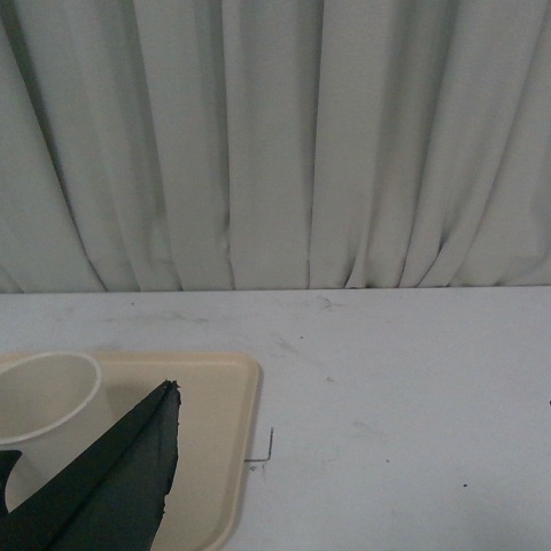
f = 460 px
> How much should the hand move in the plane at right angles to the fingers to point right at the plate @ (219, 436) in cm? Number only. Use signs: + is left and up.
(+9.1, -26.0)
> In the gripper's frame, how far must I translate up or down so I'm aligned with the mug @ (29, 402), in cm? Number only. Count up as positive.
-19.8
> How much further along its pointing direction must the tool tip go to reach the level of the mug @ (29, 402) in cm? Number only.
19.0
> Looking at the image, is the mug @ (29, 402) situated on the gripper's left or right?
left
